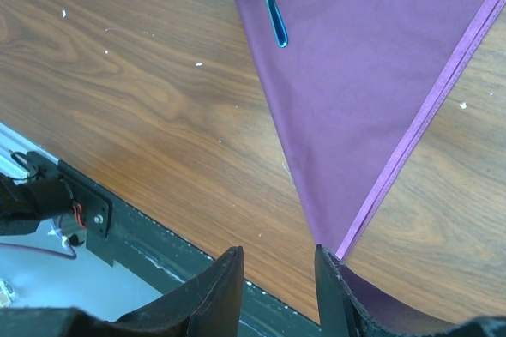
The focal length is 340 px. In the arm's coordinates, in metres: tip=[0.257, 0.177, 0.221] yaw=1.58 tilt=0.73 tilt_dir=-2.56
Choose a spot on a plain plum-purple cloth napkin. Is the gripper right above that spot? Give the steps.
Plain plum-purple cloth napkin: pixel (366, 69)
Spot straight below the gripper: (373, 175)
Gap right in the image ≈ -0.012 m
Gap up in the image ≈ 0.097 m
Image right, in the arm's axes = (cos(yaw), sin(yaw)) = (cos(1.58), sin(1.58)) = (-0.009, 1.000)
Image up, in the arm's axes = (-sin(yaw), cos(yaw)) = (-1.000, -0.009)
Move = gap right × image right + gap up × image up = -0.012 × (-0.009, 1.000) + 0.097 × (-1.000, -0.009) = (-0.097, -0.013) m
New position = tip + move = (0.257, 0.177) + (-0.097, -0.013) = (0.160, 0.164) m
Distance to move = √((-0.097)² + (-0.013)²) = 0.098 m
Lined up (within 0.02 m)? 0.098 ≥ 0.02, so no
